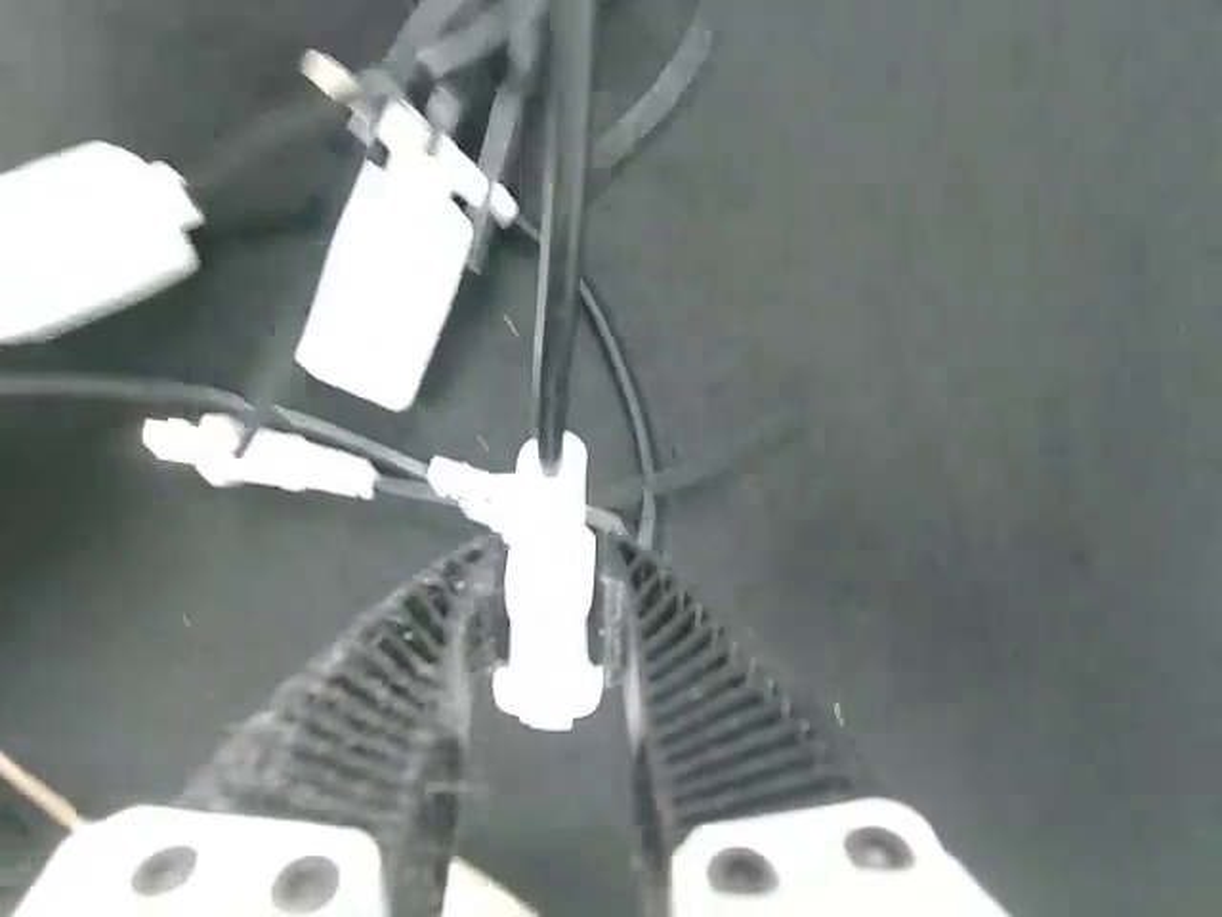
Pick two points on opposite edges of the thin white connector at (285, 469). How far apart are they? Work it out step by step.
Actual size: about 6.1 cm
Edge pixels: (142, 429), (375, 494)
Size in the image = sqrt((375 - 142)^2 + (494 - 429)^2) = 242 px
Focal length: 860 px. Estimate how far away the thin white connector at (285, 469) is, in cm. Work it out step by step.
Depth = focal length * actual size / size in the image = 860 * 6.1 / 242 = 21.7 cm
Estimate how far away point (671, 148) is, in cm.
23.1
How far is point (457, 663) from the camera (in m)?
0.103
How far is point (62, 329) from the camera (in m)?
0.221
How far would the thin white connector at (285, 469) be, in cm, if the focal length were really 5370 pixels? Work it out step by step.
Depth = focal length * actual size / size in the image = 5370 * 6.1 / 242 = 135.4 cm
